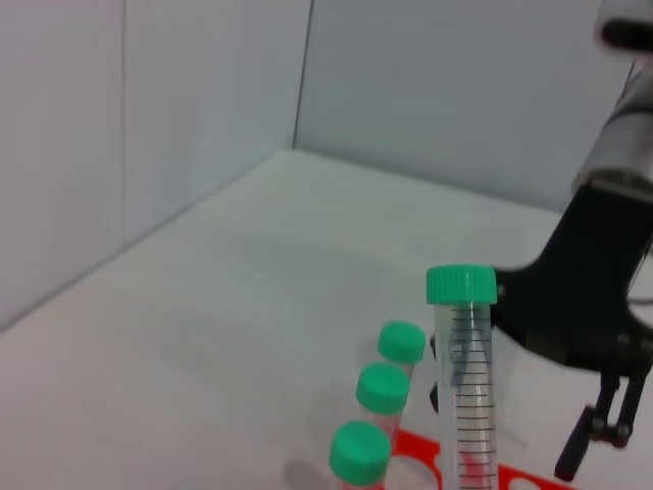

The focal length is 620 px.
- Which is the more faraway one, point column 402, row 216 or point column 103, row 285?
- Point column 402, row 216 is farther.
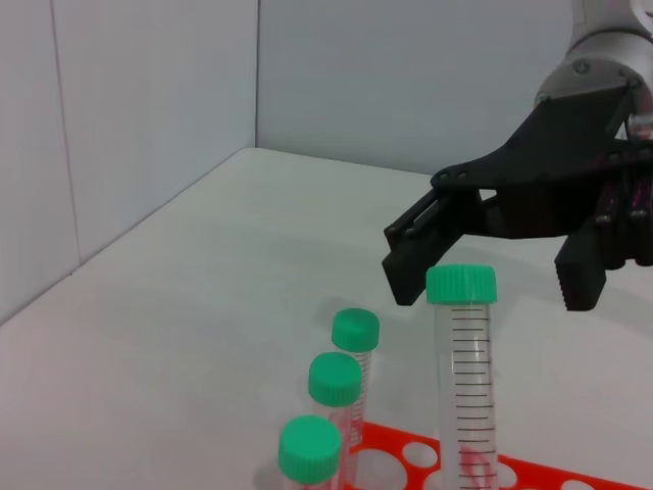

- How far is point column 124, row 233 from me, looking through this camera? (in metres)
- Looks like 0.577 m.
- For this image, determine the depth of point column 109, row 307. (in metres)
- The depth is 0.471 m.
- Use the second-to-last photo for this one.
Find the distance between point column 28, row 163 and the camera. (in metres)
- Around 0.397 m.
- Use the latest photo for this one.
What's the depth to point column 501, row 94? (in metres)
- Close to 0.727 m.
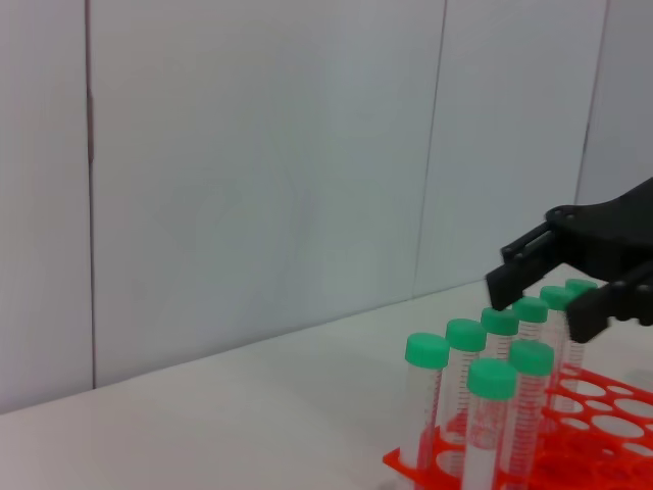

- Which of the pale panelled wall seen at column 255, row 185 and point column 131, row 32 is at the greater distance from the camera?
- It would be the pale panelled wall seen at column 255, row 185.
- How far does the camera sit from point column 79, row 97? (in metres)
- Point column 79, row 97 sits about 0.433 m away.
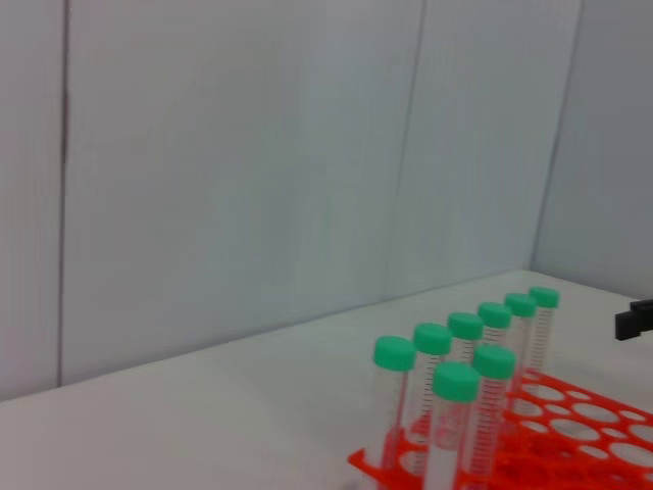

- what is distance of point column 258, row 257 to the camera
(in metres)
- It's 0.601 m away.
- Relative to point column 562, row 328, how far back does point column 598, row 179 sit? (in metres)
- It's 0.184 m deeper.
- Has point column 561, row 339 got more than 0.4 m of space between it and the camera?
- Yes.
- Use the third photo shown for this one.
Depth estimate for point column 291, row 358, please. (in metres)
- Roughly 0.564 m from the viewpoint.
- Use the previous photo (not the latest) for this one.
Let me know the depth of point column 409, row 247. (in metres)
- Roughly 0.724 m from the viewpoint.
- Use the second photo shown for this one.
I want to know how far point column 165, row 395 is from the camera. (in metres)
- About 0.393 m from the camera.
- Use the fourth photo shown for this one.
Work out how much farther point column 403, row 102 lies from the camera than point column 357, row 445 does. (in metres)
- Approximately 0.240 m.
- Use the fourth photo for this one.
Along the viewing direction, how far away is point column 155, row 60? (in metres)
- The depth is 0.473 m.
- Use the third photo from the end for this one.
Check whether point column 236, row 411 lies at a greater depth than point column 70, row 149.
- No.
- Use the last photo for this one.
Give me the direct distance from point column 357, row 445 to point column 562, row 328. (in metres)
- They're about 0.402 m apart.
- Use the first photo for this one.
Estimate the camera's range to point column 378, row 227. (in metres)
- It's about 0.658 m away.
